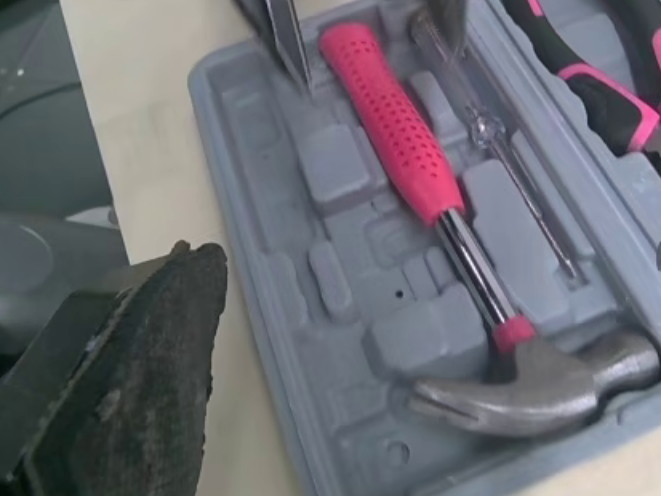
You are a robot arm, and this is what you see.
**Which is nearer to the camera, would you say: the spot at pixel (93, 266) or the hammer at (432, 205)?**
The hammer at (432, 205).

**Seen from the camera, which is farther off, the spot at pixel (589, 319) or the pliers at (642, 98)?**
The pliers at (642, 98).

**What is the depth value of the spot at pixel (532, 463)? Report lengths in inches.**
About 6.7 in.

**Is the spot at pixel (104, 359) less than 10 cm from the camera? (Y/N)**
Y.

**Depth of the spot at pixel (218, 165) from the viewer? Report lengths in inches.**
About 9.5 in.

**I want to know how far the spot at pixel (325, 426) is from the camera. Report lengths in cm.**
About 19.6 cm.

